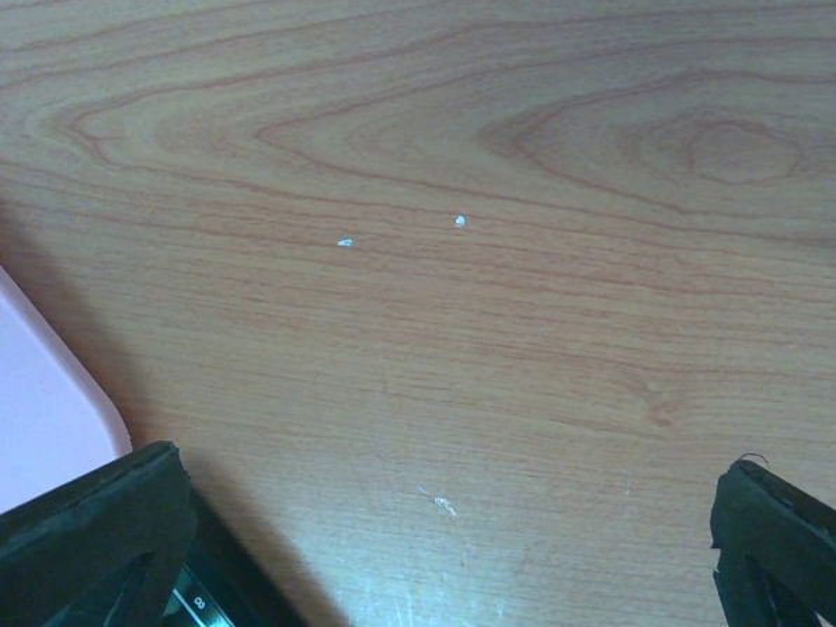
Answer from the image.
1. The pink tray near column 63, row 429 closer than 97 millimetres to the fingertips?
No
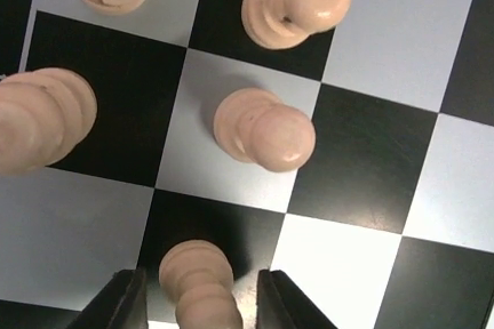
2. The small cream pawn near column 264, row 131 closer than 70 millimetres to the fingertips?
Yes
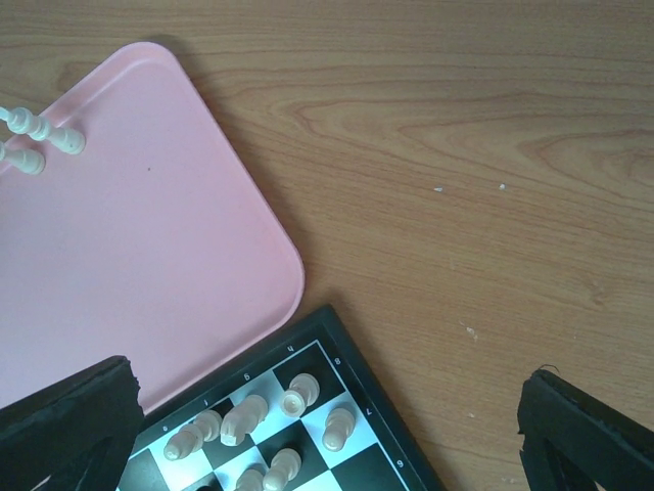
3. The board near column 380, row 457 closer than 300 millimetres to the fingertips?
Yes
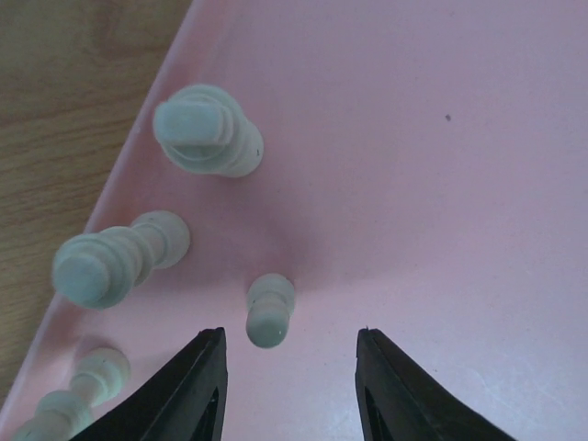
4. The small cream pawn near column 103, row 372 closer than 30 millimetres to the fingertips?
No
